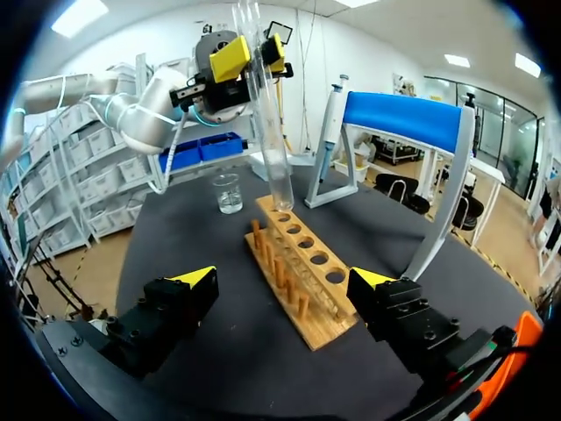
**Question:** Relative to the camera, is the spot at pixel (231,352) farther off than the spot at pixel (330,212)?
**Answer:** No.

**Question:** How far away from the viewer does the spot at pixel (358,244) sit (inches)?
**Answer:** 12.8

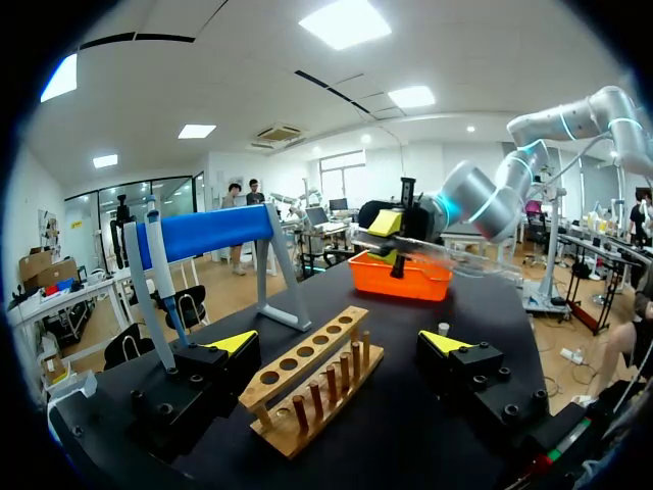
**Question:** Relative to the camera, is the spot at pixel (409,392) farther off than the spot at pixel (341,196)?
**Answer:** No.

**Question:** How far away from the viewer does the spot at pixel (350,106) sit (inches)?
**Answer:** 115.0

